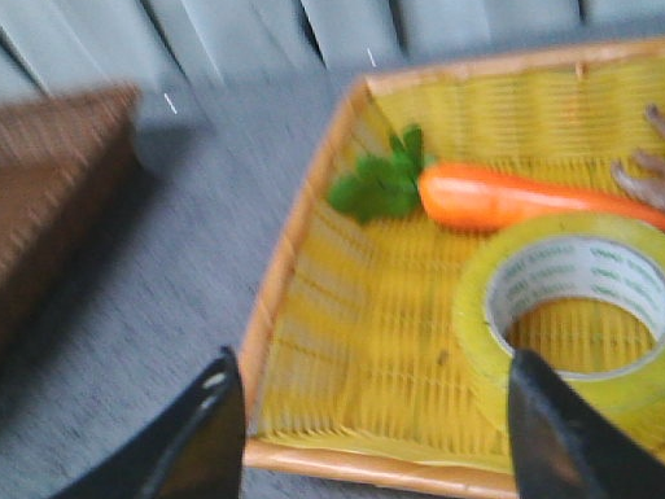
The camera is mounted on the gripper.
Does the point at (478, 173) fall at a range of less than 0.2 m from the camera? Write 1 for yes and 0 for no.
0
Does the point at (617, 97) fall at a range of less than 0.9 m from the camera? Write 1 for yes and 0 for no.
1
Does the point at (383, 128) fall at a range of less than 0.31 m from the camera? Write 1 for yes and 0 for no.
0
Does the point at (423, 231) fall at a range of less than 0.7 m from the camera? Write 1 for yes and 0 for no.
1
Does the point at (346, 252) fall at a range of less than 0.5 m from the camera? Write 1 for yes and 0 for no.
1
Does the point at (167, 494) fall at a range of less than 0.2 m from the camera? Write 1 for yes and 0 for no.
1
